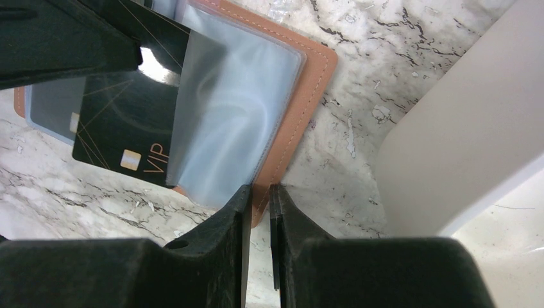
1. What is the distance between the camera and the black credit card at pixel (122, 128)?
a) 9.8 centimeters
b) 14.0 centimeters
b)
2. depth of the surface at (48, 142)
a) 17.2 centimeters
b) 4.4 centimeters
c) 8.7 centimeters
a)
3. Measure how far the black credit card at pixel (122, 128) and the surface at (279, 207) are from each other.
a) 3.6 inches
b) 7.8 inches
a)
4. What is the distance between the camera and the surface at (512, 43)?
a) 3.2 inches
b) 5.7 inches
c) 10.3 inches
a)
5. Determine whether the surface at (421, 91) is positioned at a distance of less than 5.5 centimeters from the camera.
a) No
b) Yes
a)
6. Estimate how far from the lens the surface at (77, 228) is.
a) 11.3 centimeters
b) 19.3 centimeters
b)
